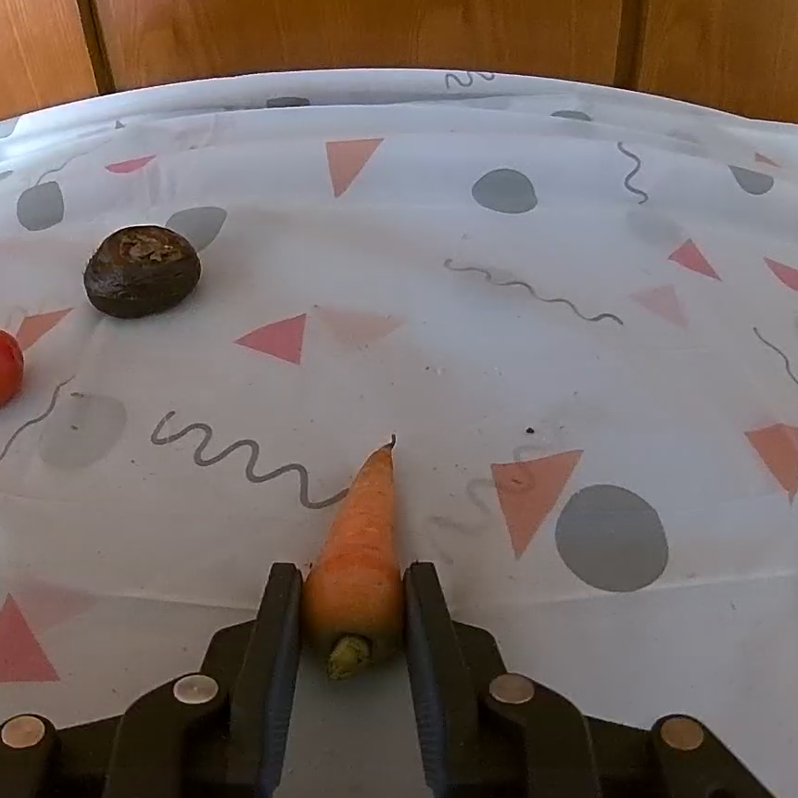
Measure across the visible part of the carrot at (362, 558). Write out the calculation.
Actual span ≈ 1.8 cm
Edges: (314, 561), (399, 556)
Span in the image = √((399 - 314)² + (561 - 556)²) = 85 px
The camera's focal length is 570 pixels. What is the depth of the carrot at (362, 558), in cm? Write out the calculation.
Distance = focal length · actual span / span in the image = 570 · 1.8 / 85 = 12.1 cm
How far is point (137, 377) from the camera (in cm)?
17.9
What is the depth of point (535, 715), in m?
0.072
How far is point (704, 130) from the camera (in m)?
0.303
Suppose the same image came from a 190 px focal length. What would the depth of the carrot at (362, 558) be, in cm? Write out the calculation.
Distance = focal length · actual span / span in the image = 190 · 1.8 / 85 = 4.0 cm
